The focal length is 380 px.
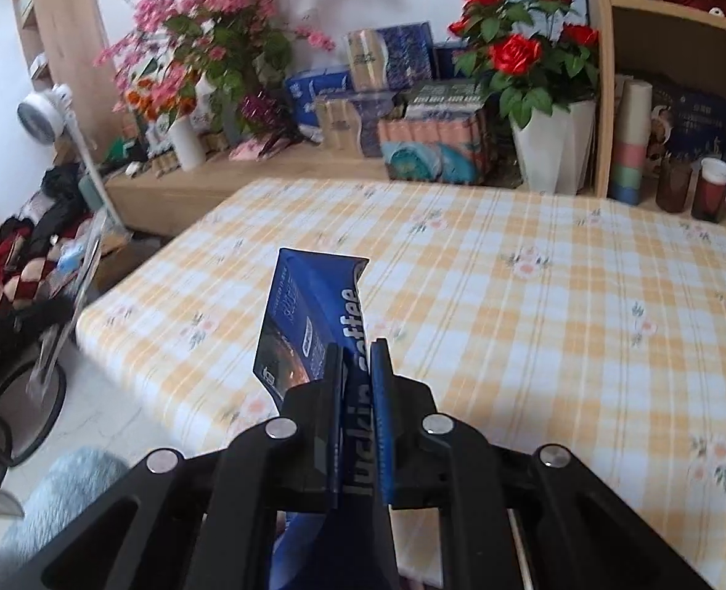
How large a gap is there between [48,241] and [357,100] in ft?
5.206

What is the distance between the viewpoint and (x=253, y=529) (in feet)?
0.172

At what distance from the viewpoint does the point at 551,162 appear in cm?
57.7

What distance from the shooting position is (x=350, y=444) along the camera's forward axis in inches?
3.97

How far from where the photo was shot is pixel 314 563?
0.085 meters

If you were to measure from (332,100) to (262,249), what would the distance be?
1.612 feet

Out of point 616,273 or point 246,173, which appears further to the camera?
point 246,173

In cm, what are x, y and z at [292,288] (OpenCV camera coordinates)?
(-3.0, -0.3, 16.3)

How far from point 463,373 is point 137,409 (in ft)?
3.501

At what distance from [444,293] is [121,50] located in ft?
3.674

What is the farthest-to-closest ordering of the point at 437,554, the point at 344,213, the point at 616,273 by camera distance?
the point at 344,213, the point at 616,273, the point at 437,554

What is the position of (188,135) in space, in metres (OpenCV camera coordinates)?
(-0.624, -0.558, 1.168)

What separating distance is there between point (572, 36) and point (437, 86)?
0.361 meters

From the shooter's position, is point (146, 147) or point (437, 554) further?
point (146, 147)

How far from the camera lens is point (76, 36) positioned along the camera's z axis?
1.204 meters

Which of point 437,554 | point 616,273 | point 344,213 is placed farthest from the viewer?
point 344,213

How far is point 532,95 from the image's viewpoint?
0.462 meters

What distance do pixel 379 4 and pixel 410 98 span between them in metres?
0.350

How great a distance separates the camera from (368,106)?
0.830m

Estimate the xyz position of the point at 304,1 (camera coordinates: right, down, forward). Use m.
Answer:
(-0.174, -0.880, 0.886)

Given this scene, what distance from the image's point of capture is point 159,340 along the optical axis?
489 millimetres

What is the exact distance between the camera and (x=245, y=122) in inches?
43.58

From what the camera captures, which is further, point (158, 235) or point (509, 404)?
point (158, 235)
